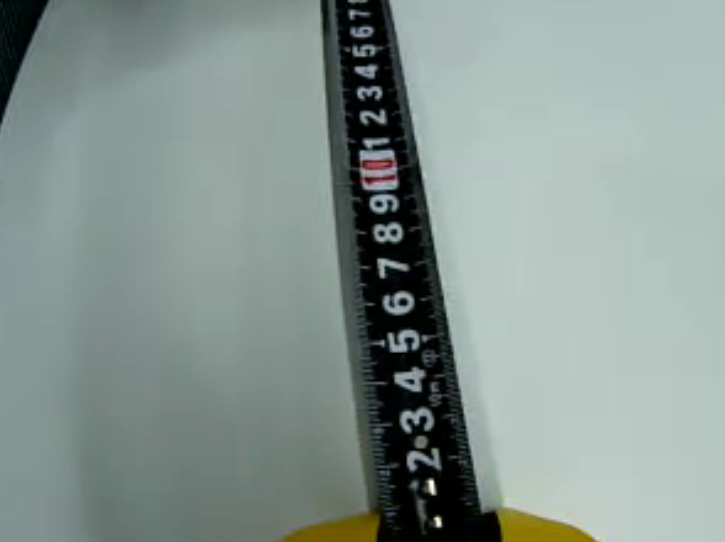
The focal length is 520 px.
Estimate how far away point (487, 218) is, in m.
0.153
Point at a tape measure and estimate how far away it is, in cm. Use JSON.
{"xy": [410, 392], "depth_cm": 11.8}
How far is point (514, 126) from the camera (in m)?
0.164
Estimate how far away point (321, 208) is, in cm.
15.5
